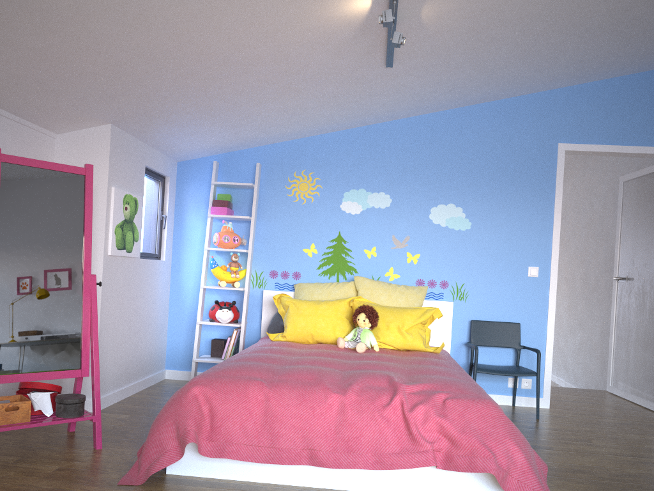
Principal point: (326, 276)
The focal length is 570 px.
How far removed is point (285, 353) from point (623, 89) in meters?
3.42

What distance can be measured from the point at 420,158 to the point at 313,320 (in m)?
1.66

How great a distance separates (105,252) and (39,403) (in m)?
1.13

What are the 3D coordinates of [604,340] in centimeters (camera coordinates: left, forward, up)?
(-295, 602, -68)

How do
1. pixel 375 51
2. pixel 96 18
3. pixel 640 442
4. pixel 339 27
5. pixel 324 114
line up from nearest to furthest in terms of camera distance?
pixel 96 18, pixel 339 27, pixel 375 51, pixel 640 442, pixel 324 114

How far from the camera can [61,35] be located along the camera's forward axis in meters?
2.43

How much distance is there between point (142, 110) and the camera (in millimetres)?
3475

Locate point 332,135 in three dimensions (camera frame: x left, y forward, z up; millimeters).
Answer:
(-45, 4699, 1174)

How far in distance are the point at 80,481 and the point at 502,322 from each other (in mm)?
3272

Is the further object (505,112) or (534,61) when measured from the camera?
(505,112)

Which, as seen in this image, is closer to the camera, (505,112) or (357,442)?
(357,442)

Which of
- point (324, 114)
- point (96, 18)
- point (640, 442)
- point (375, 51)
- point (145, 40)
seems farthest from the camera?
point (324, 114)

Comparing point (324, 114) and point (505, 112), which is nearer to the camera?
point (324, 114)

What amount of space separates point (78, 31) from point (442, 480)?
2.51m

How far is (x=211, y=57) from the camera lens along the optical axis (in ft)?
9.51

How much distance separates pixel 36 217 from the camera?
113 inches

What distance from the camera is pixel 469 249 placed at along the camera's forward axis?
460 centimetres

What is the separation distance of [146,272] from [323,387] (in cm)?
220

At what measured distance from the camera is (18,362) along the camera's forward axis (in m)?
2.78

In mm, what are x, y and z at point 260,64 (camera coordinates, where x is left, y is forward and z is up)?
(365, 3089, 1155)

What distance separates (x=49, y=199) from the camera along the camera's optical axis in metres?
2.92

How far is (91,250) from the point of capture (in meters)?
3.04

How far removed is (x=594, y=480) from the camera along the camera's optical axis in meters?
2.88
